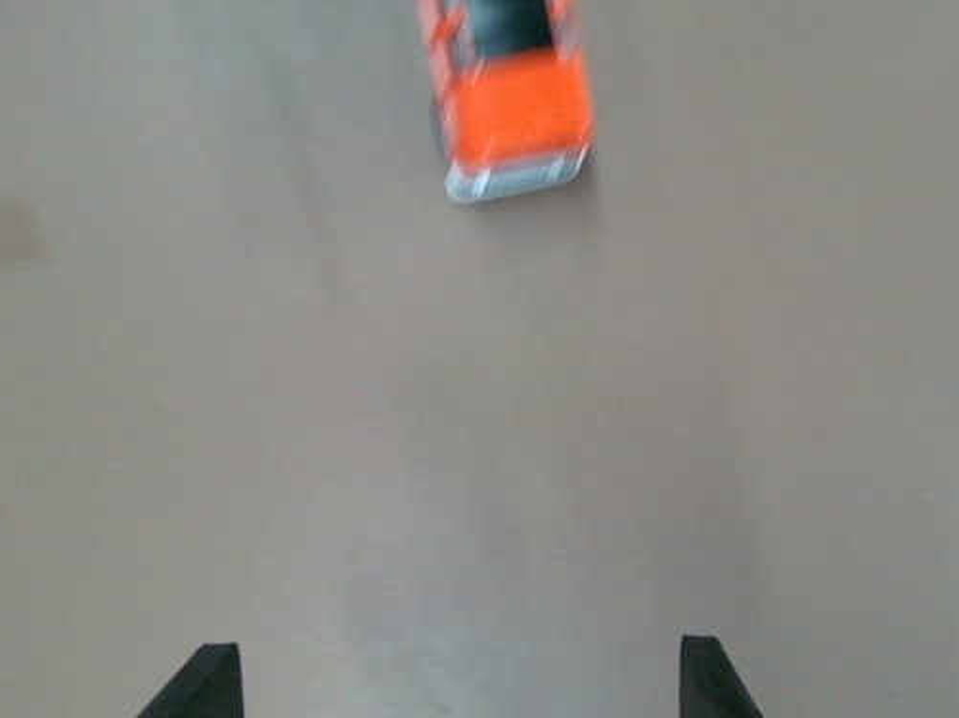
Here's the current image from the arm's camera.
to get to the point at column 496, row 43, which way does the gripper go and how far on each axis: 6 millimetres right; 159 millimetres up; 81 millimetres forward
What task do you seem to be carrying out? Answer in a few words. Possibly reaching for a toy car
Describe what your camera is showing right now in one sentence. A blurry orange toy car with a dark windshield and a silvery bumper sits at the top edge of a plain grey surface, with two dark gripper fingertips at the bottom.
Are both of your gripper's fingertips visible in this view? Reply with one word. Yes
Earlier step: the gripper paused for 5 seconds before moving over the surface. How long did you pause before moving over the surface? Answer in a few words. 5 seconds
